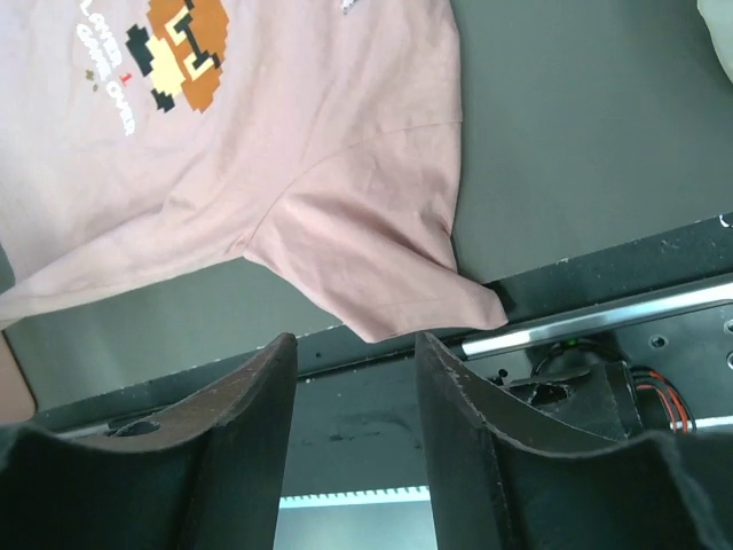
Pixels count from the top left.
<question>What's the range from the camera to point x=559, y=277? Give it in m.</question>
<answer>Estimated at 0.319 m.</answer>
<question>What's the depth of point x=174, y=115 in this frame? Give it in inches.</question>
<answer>That's 16.0 in.</answer>
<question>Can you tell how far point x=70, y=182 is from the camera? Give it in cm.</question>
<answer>49.0 cm or so.</answer>
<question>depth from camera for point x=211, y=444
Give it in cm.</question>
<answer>Roughly 6.5 cm.</answer>
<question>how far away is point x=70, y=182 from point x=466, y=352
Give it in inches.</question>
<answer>18.1 in</answer>
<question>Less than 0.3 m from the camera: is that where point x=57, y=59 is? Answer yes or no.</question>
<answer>No.</answer>
